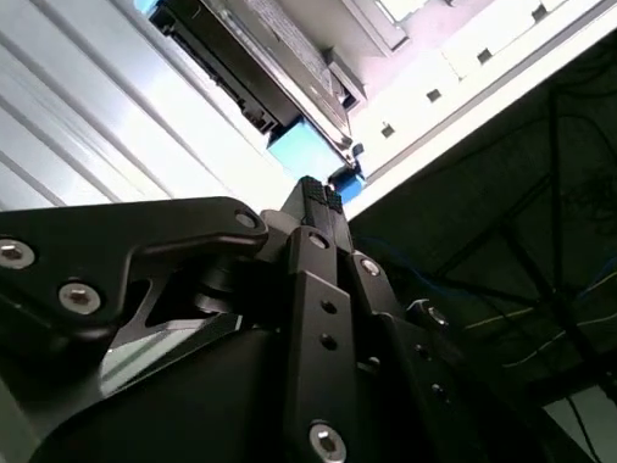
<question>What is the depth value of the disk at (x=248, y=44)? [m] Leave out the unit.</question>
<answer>0.183</answer>
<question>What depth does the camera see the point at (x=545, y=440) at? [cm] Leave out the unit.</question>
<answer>9.4</answer>
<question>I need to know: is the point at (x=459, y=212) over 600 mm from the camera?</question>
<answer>Yes.</answer>
